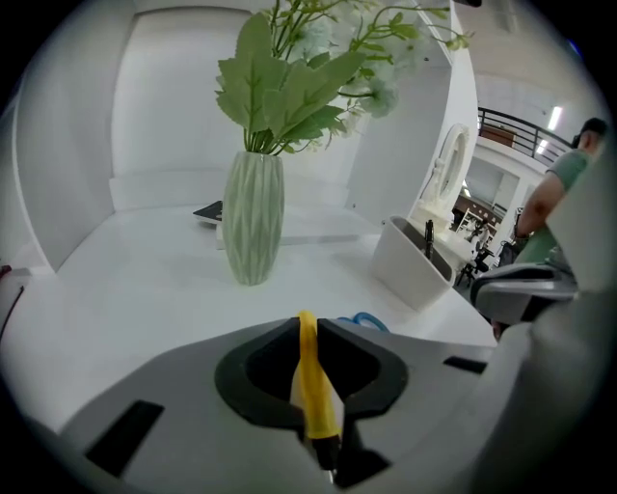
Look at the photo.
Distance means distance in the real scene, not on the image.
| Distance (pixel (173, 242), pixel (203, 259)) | 2.9 inches |
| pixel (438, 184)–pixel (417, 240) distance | 37.5 inches |
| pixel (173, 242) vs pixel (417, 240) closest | pixel (173, 242) |
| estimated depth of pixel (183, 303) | 4.4 inches |
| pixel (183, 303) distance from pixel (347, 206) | 20.1 inches |
